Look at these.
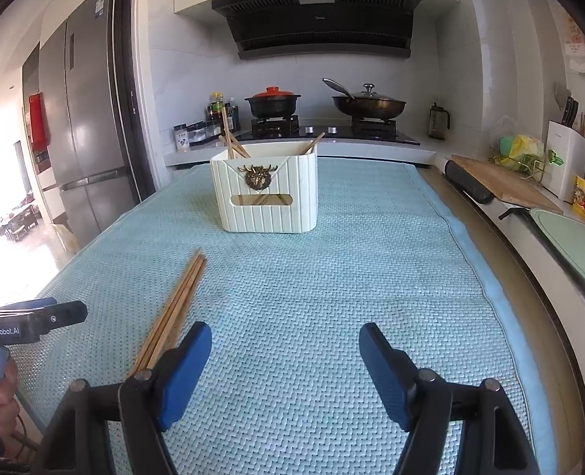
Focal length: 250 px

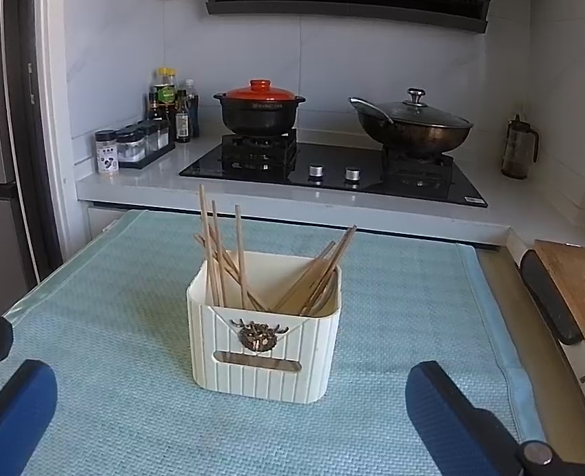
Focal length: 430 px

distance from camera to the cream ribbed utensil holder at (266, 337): 42.0 cm.
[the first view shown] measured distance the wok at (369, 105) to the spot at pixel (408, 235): 68.8 cm.
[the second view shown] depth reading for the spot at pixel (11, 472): 7.5 cm.
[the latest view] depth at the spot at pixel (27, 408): 9.0 cm.
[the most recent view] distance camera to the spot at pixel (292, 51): 129.2 cm.
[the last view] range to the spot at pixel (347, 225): 88.7 cm.
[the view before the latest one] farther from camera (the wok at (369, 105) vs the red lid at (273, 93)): The red lid.
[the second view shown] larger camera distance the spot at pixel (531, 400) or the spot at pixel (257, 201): The spot at pixel (257, 201).
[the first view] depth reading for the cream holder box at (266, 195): 36.2 cm.
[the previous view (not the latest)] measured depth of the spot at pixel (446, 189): 56.8 cm.
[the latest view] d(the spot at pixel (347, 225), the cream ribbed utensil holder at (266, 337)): 50.4 cm.
